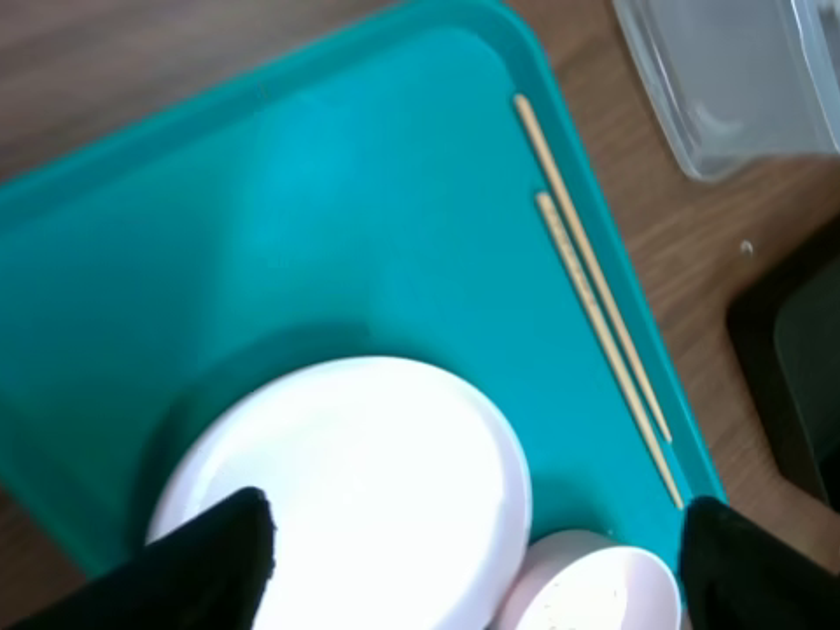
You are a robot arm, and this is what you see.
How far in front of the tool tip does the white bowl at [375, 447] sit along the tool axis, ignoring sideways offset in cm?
approximately 16.1 cm
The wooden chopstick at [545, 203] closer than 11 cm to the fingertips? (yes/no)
no
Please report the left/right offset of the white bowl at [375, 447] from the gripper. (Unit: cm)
5.3 cm to the left
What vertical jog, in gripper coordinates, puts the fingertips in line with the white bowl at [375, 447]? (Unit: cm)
11.6 cm down
